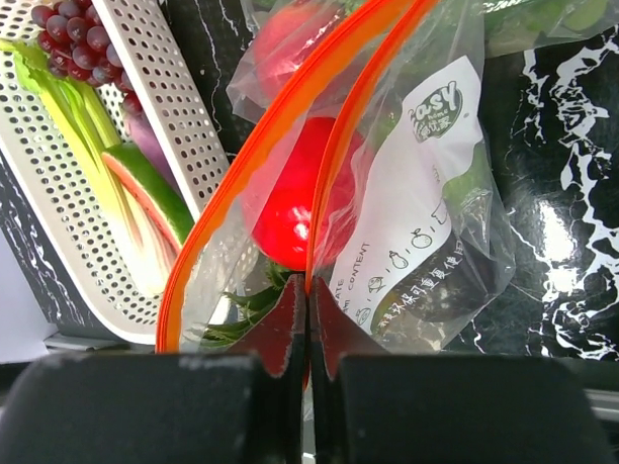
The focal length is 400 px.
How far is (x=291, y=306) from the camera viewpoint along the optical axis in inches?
4.32

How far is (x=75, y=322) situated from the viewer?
687 mm

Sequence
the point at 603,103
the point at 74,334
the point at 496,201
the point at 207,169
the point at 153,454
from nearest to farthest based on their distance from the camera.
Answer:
the point at 153,454 < the point at 603,103 < the point at 496,201 < the point at 207,169 < the point at 74,334

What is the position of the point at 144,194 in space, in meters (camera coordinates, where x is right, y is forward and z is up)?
(-0.162, 0.387, 0.036)

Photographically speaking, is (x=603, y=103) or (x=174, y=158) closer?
(x=603, y=103)

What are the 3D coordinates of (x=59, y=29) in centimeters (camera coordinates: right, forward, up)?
(-21.7, 34.1, 17.5)

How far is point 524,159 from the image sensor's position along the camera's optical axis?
10.41 inches

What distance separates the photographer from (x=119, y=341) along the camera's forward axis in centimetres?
63.6

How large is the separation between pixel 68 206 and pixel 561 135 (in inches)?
18.97

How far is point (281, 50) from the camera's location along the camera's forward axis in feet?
0.806

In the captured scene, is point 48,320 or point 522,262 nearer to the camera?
point 522,262

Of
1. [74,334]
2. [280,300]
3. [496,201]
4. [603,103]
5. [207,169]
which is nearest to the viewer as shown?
[280,300]

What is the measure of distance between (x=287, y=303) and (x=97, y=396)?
8.2cm

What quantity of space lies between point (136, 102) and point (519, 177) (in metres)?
0.328

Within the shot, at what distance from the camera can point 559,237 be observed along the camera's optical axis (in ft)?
0.888

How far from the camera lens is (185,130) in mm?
327

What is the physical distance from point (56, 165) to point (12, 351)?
19.05 inches

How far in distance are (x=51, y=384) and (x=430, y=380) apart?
0.104ft

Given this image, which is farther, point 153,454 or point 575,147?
point 575,147

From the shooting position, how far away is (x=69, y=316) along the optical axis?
68.8cm

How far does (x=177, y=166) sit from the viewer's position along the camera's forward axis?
302 mm

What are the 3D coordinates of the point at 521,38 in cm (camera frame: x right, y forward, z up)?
(12.2, 22.4, 11.1)

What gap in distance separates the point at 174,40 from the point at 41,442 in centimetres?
39.0
